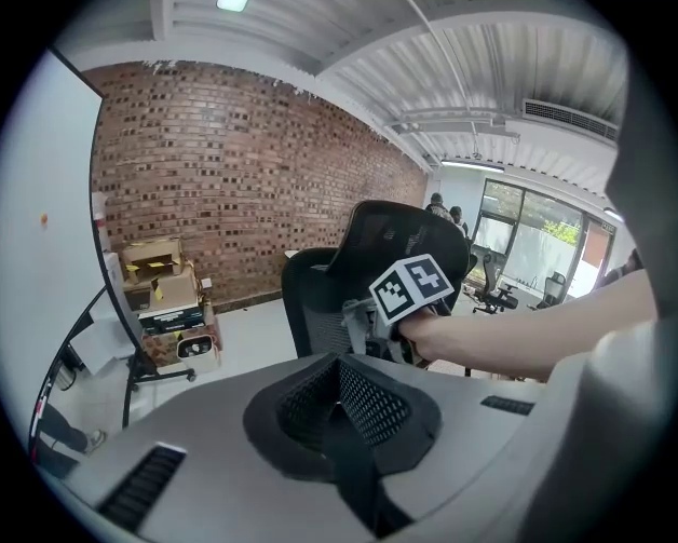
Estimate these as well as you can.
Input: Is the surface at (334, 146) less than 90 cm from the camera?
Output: no
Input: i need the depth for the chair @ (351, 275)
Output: 33.1 cm
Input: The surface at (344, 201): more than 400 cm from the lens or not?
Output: no
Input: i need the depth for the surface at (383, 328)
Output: 24.1 cm
